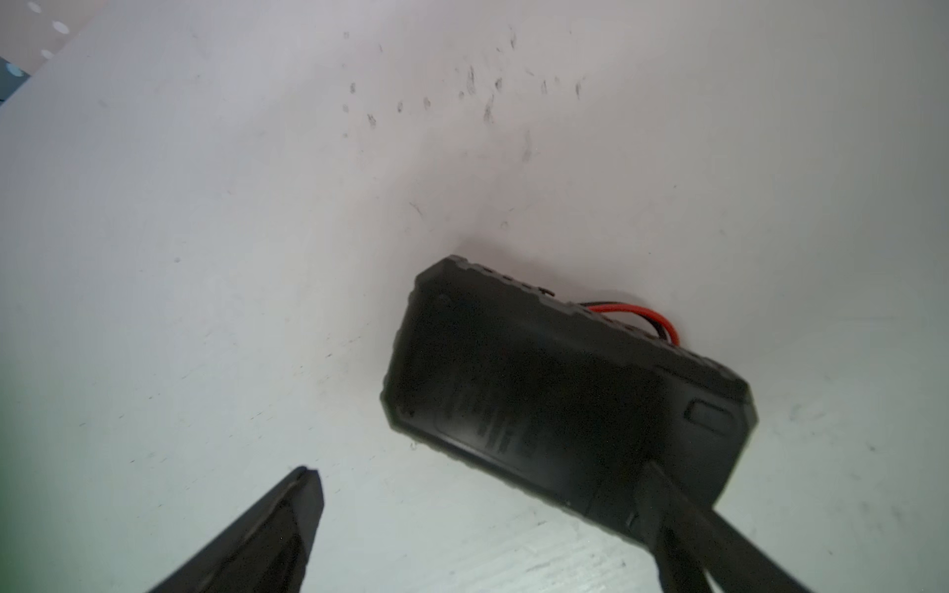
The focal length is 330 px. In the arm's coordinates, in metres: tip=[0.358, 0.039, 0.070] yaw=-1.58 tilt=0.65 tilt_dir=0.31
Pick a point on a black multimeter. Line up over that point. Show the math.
Black multimeter: at (539, 390)
Where the gripper would land: (495, 454)
Gap right in the picture: about 0.017 m
Gap up in the picture: about 0.022 m
Picture right, in the arm's axes = (cos(yaw), sin(yaw)) = (cos(-1.58), sin(-1.58)) = (-0.009, -1.000)
Picture up, in the arm's axes = (-sin(yaw), cos(yaw)) = (1.000, -0.009)
Move = gap right * picture right + gap up * picture up = 0.017 * (-0.009, -1.000) + 0.022 * (1.000, -0.009) = (0.022, -0.017) m
Goal = tip + move = (0.358, 0.039) + (0.022, -0.017) = (0.380, 0.022) m
Length of the move = sqrt(0.022^2 + (-0.017)^2) = 0.028 m
Already lined up (within 0.02 m)? 0.028 >= 0.02, so no
